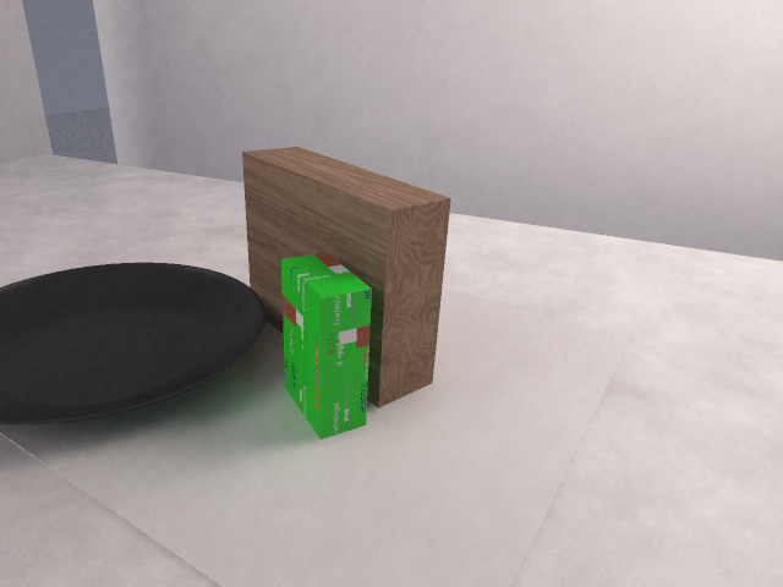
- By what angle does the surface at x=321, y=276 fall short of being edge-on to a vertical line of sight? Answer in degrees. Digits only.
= 90
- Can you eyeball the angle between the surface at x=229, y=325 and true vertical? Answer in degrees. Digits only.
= 68
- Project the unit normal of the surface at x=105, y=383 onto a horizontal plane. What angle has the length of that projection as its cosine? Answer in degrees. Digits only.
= 90
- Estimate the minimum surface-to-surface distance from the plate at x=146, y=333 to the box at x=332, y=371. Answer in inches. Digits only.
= 1.0
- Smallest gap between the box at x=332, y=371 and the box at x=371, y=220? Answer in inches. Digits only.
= 0.2
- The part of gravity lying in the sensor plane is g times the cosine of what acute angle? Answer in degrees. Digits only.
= 25
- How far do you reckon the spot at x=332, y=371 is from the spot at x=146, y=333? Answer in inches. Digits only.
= 6.8
